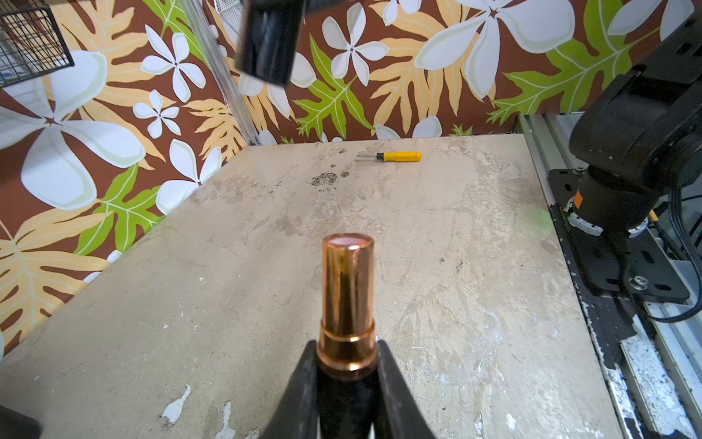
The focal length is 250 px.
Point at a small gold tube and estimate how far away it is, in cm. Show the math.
Position in the image: (347, 348)
Edges: (347, 233), (347, 378)
Span in the image = 378 - 233 = 145 px
True span ≈ 4.0 cm
Depth = focal length * true span / span in the image = 250 * 4.0 / 145 = 6.9 cm
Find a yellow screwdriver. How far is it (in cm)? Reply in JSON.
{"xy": [413, 156], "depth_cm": 48.6}
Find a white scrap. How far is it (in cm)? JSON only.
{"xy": [172, 413], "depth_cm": 25.2}
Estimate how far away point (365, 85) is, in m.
0.592
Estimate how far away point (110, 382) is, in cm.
29.2
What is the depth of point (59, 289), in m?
0.433
